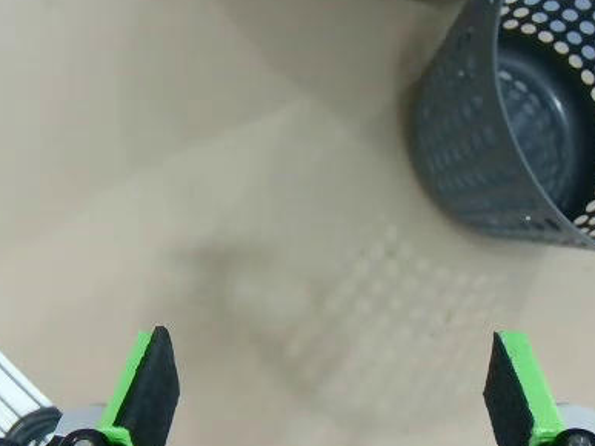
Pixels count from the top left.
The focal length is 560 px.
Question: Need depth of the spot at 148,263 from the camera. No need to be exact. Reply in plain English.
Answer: Looks like 44 centimetres.

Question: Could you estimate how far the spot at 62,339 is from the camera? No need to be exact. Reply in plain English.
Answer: About 42 centimetres.

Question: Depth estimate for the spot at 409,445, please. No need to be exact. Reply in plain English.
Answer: About 46 centimetres.

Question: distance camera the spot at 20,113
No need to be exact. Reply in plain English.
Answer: About 43 centimetres from the camera.

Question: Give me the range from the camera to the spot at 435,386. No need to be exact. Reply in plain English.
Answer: Looks like 47 centimetres.

